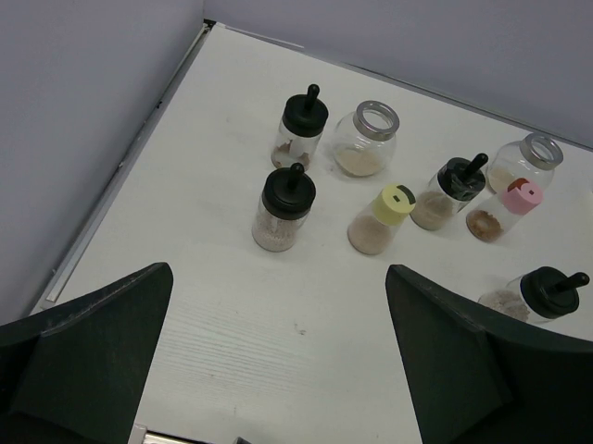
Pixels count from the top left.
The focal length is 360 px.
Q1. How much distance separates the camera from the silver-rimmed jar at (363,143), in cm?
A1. 53.5 centimeters.

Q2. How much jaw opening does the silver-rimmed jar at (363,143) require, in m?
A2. About 0.093 meters across.

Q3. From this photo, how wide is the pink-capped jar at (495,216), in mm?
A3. It's about 52 millimeters across.

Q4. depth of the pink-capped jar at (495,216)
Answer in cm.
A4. Depth: 55.8 centimeters.

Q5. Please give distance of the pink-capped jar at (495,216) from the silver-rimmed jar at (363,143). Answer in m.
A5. It's about 0.237 meters.

